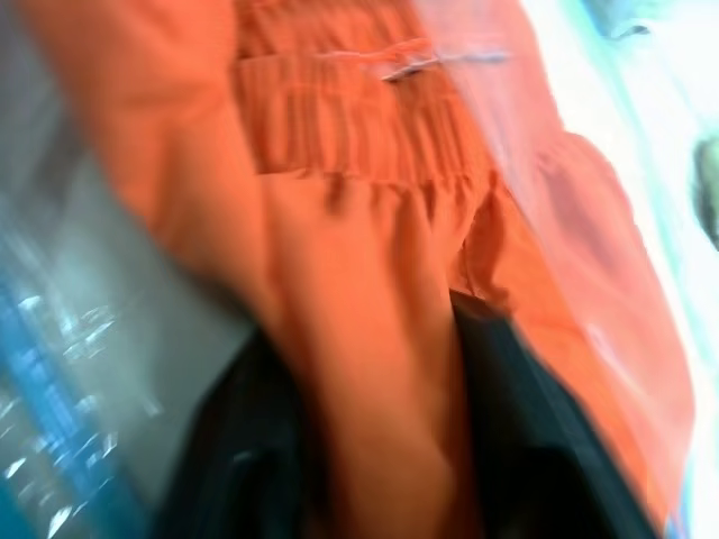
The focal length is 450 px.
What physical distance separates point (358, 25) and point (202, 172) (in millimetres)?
78

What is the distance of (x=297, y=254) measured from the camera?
0.239 feet

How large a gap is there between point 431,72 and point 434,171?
1.49 inches

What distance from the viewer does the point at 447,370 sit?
73mm

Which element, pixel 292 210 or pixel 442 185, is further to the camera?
pixel 442 185

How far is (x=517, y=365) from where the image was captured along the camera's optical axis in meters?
0.066

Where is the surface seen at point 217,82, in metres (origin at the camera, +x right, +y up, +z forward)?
(-0.025, 0.034, 0.082)

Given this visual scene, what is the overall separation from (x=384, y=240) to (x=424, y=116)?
0.160 ft

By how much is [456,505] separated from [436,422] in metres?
0.012

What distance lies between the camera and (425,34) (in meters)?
0.134

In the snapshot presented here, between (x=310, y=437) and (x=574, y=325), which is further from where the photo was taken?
(x=574, y=325)

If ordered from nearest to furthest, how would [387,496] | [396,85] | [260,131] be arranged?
[387,496] → [260,131] → [396,85]

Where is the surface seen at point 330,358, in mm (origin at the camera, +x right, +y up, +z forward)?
(-3, -14, 67)

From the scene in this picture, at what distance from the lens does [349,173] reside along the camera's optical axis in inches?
3.84

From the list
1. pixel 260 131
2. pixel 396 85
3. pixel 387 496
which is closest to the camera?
pixel 387 496

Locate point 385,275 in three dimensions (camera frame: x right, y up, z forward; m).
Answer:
(0.006, -0.001, 0.081)

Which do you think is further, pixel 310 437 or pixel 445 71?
pixel 445 71

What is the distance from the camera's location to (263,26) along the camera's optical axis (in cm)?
10.8

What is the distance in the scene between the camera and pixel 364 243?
0.275ft

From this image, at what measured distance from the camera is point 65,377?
0.077 metres

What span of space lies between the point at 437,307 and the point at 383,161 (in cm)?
4.2

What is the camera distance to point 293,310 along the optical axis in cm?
6.8
